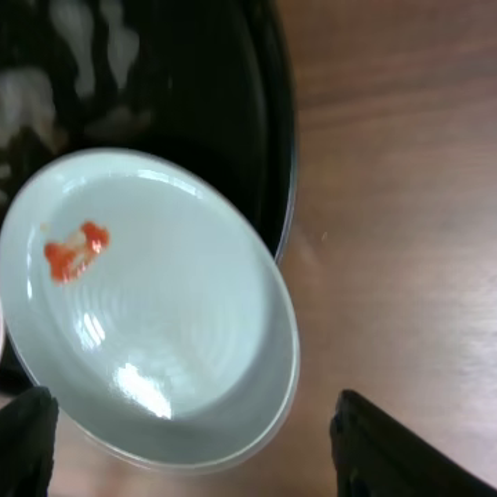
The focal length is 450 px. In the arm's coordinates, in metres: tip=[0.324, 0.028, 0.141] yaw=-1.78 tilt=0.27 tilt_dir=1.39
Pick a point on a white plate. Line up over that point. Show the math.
White plate: at (156, 340)
Where the gripper would land: (271, 200)
Error right in the picture ≈ -0.062 m
Error up in the picture ≈ -0.096 m
Picture right, in the arm's axes = (cos(yaw), sin(yaw)) = (cos(-1.78), sin(-1.78)) = (-0.208, -0.978)
Picture up, in the arm's axes = (-sin(yaw), cos(yaw)) = (0.978, -0.208)
Move = error right × picture right + error up × picture up = -0.062 × (-0.208, -0.978) + (-0.096) × (0.978, -0.208) = (-0.081, 0.081) m
Target = tip + move = (0.324, 0.028) + (-0.081, 0.081) = (0.243, 0.109) m
Length of the move = √((-0.081)² + 0.081²) = 0.115 m
Lined up already (within 0.02 m)? 0.115 ≥ 0.02, so no
